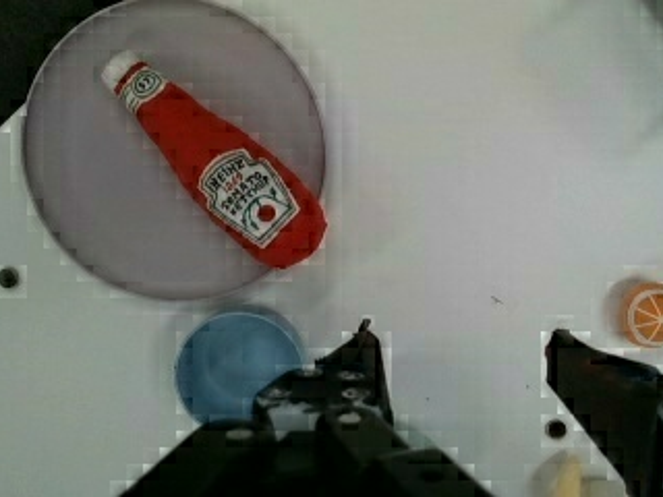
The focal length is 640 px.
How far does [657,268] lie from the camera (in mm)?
521

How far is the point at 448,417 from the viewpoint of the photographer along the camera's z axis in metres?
0.518

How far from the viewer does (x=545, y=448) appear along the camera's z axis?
51.7cm

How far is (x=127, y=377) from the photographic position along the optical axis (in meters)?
0.510

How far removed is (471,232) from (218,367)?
23.0 cm

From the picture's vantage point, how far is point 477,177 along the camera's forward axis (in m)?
0.522

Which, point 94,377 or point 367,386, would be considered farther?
point 94,377

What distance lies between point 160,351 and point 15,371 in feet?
0.370

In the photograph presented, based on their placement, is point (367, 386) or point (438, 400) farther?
point (438, 400)

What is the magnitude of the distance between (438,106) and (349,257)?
0.143m

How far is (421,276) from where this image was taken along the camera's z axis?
51.8 cm

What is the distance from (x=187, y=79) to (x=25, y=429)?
300 millimetres

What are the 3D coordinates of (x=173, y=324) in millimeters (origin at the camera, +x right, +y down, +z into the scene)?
(-126, 60, 511)

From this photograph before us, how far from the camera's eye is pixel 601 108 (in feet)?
1.724

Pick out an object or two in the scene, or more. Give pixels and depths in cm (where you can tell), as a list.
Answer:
- table [475, 156]: 52.2 cm
- smooth matt mauve-grey plate [92, 239]: 49.9 cm
- ketchup [216, 179]

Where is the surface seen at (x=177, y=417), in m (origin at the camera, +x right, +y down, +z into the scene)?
(-0.122, 0.133, 0.509)

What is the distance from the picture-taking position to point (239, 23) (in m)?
0.489
